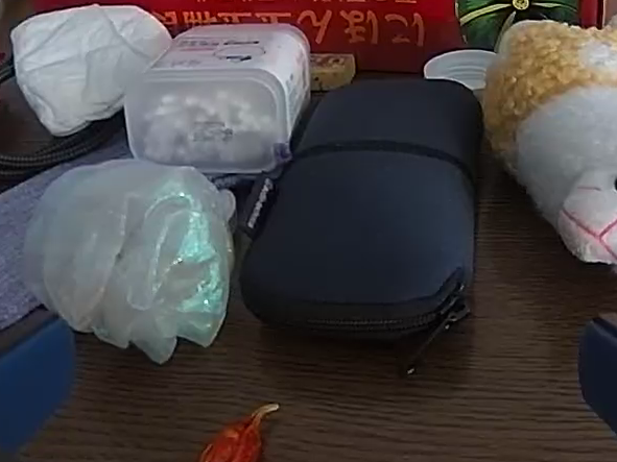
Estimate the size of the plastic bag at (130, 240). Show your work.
Actual size ≈ 5.5 cm
Edge pixels: (114, 344), (143, 161)
Size in the image = √((143 − 114)² + (344 − 161)²) = 185 px
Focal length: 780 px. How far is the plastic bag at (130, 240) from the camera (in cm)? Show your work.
Distance = focal length × actual size ÷ size in the image = 780 × 5.5 ÷ 185 = 23.2 cm
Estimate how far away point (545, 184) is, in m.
0.248
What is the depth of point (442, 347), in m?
0.230
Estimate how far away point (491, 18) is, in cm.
36.1
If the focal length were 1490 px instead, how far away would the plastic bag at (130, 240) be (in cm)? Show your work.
Distance = focal length × actual size ÷ size in the image = 1490 × 5.5 ÷ 185 = 44.3 cm
